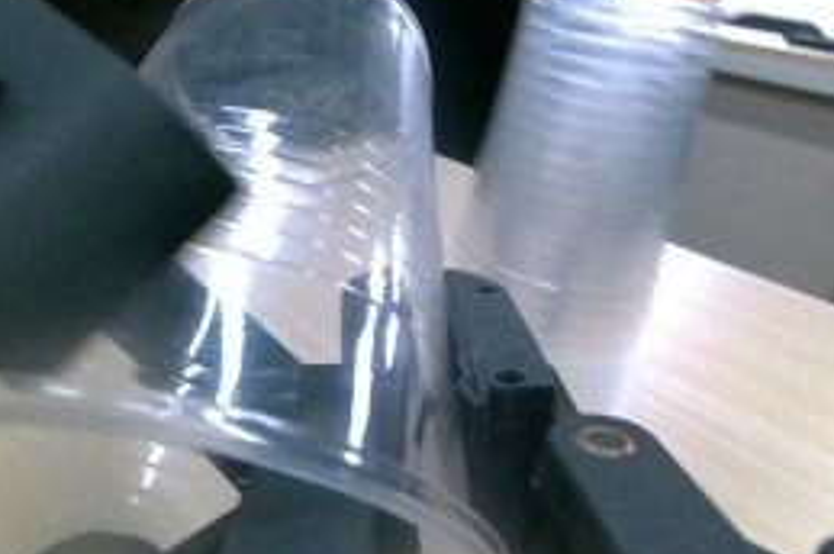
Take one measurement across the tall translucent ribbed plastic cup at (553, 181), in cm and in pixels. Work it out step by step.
Real size ≈ 5.4 cm
Opposite edges: (476, 162), (670, 211)
Size in the image = √((670 - 476)² + (211 - 162)²) = 200 px
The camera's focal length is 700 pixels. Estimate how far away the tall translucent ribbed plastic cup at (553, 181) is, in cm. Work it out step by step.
Distance = focal length × real size / size in the image = 700 × 5.4 / 200 = 18.9 cm
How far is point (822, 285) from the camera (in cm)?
134.6
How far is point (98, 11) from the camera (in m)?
0.149
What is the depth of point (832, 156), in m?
1.295
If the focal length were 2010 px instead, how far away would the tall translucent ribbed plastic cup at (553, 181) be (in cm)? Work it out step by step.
Distance = focal length × real size / size in the image = 2010 × 5.4 / 200 = 54.3 cm
